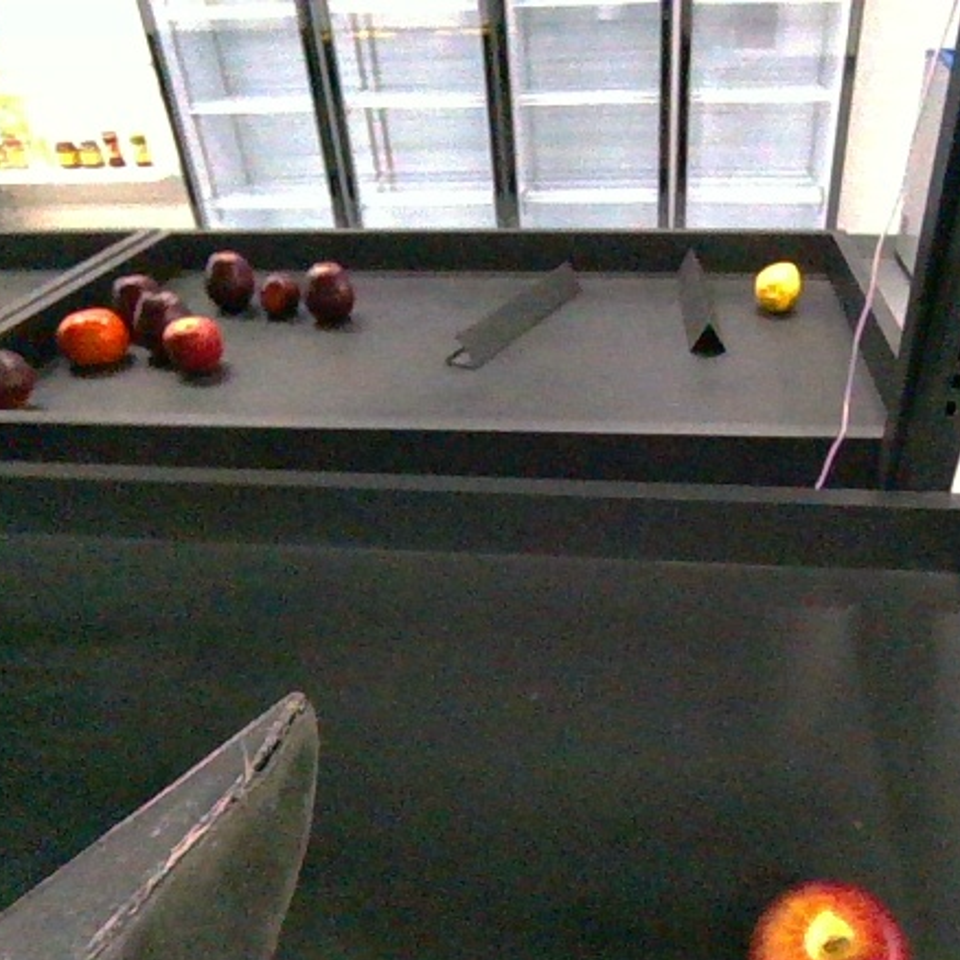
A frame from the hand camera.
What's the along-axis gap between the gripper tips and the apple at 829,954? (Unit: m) 0.188 metres.
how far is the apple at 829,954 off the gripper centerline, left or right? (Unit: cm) Right: 10.1 centimetres.
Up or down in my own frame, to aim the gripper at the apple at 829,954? Down.
